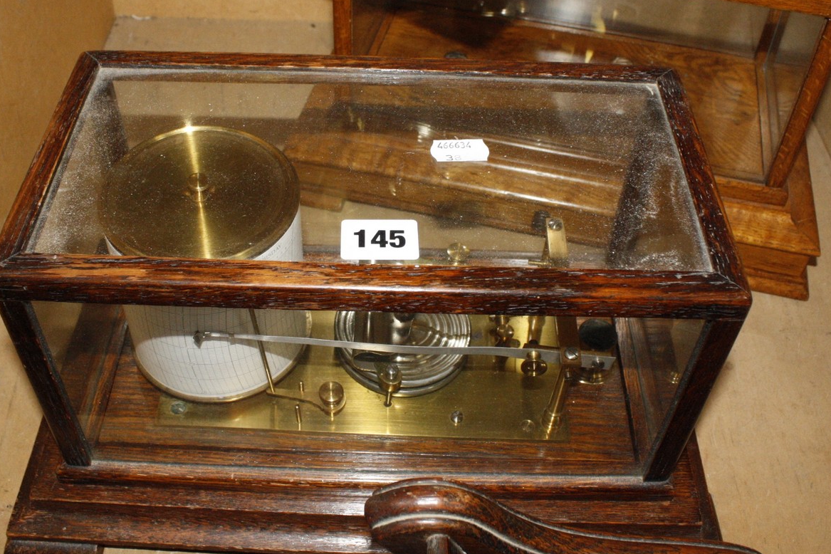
Need the beveled glass panel at column 372, row 169's length. -> ~11.3 in
Need to know how long the brass object at column 404, row 414 is before moving on. -> ~8.5 in
To pick up the brass recording drum, how wide is it across? -> ~3.3 in
